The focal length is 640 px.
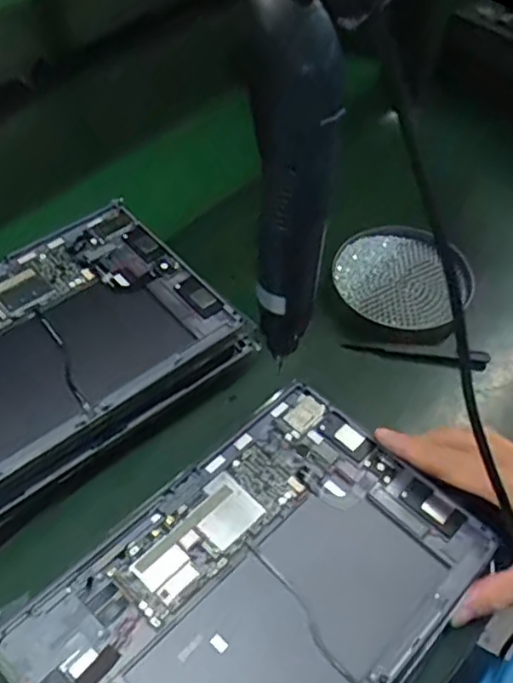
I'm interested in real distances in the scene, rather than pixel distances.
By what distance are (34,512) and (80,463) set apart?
46 mm

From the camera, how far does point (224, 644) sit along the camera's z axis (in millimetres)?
348

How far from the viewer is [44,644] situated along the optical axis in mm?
334

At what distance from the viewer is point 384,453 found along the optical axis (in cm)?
42.9

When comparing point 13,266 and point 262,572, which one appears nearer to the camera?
point 262,572

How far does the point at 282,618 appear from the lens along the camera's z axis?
0.361 metres

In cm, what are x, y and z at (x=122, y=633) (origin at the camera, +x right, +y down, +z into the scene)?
(-7.4, 16.1, 34.5)

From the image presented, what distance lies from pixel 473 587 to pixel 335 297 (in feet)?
0.800

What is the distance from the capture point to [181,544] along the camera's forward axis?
380 millimetres

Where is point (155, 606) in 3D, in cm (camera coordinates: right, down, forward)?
(-5.7, 15.0, 35.5)

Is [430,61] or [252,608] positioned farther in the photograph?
[430,61]

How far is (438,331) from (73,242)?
296 mm

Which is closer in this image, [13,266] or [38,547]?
[38,547]

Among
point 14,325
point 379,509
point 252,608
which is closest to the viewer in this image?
point 252,608

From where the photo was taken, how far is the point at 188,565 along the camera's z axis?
0.371 m

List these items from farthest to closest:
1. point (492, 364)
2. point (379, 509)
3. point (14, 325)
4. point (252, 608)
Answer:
point (492, 364), point (14, 325), point (379, 509), point (252, 608)

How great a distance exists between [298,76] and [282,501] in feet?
0.816

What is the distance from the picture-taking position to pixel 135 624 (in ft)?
1.144

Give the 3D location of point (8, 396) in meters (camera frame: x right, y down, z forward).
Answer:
(-0.166, 0.037, 0.424)

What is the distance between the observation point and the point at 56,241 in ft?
1.666

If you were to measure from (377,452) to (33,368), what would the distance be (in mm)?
241

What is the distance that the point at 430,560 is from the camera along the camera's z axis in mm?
393

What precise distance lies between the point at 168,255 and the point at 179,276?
0.021m
